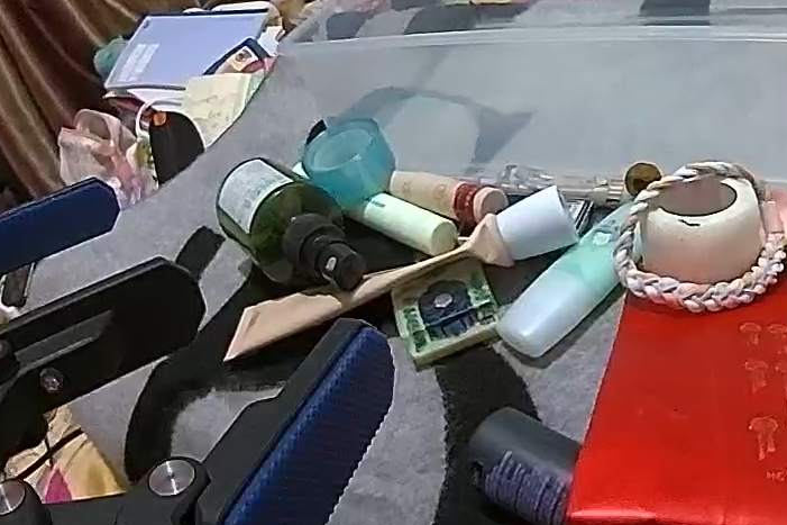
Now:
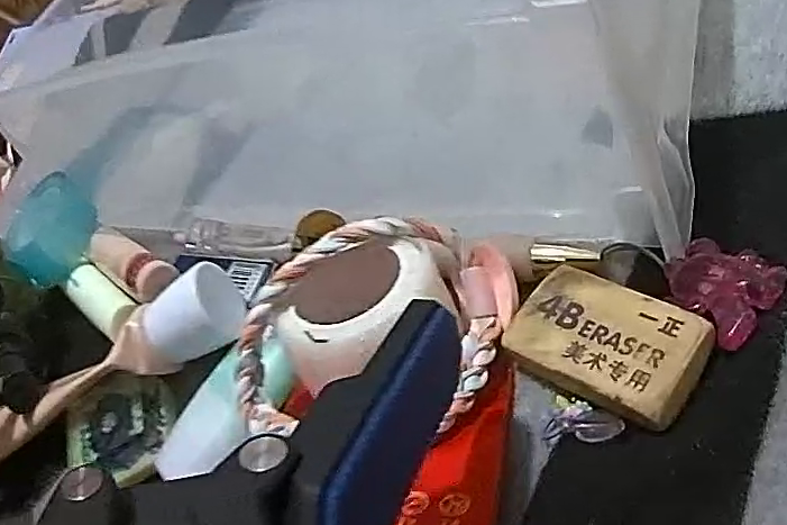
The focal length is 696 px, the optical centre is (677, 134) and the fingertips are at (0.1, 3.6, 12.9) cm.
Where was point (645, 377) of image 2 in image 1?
out of view
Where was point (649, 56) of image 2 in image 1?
out of view
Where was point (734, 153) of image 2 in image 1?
out of view
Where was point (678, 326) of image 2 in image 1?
out of view
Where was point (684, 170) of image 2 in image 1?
out of view
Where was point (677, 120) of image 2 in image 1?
out of view
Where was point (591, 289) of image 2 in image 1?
out of view
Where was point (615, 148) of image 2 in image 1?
out of view
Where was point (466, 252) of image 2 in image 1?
[767, 191]
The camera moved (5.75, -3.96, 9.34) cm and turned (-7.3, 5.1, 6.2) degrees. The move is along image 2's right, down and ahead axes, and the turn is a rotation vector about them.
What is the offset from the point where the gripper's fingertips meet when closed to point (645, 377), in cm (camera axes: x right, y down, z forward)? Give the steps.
Same point in image 1: out of view, so can't triangulate
Estimated depth ~ 12.9 cm
Right of the camera ~ -0.6 cm
Down from the camera ~ 4.7 cm
From the fingertips = (right, down, depth) - fingertips = (-0.6, 4.7, 12.9) - (0.1, 3.6, 12.9) = (-0.7, 1.1, 0.0) cm
Between the fingers? maybe
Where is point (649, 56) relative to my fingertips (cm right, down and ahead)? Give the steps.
Same point in image 1: out of view, so can't triangulate
Estimated depth ~ 13.6 cm
Right of the camera = (x - centre x) * depth / focal length = (649 - 677) * 13.6 / 696 = -0.5 cm
Down from the camera = (y - centre y) * depth / focal length = (56 - 134) * 13.6 / 696 = -1.5 cm
From the fingertips = (right, down, depth) - fingertips = (-0.5, -1.5, 13.6) - (0.1, 3.6, 12.9) = (-0.6, -5.1, 0.7) cm
Between the fingers? no
